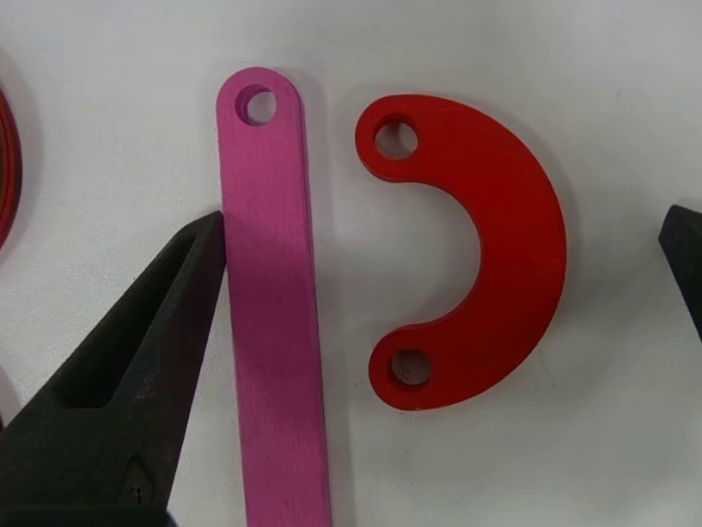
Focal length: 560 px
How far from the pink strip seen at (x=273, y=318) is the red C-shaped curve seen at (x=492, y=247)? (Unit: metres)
0.051 metres.
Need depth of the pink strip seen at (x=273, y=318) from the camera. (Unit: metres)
0.127 metres.
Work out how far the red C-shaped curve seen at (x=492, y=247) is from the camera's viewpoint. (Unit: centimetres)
11.8 centimetres.
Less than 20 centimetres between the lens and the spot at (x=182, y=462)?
Yes.
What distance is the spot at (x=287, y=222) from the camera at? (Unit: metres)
0.127 metres.
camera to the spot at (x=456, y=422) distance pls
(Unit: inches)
5.1 inches.
